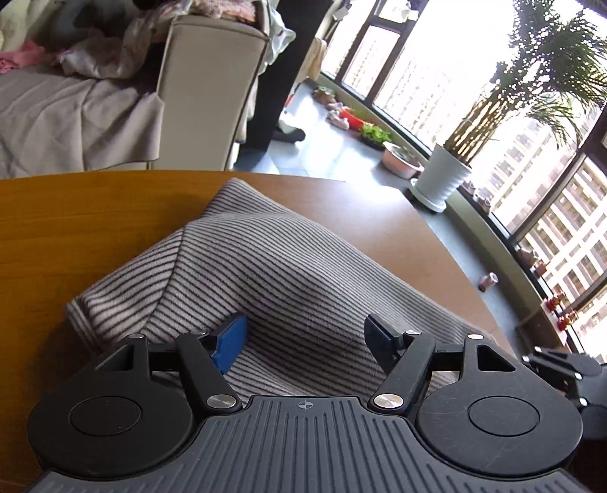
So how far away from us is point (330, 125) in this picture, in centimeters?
approximately 230.2 centimeters
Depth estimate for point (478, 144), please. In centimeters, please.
approximately 150.3 centimeters
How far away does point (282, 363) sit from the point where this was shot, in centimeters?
approximately 13.7 centimeters
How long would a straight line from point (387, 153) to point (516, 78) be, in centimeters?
approximately 119.3 centimeters
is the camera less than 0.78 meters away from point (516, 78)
no
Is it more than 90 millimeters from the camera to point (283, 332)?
yes
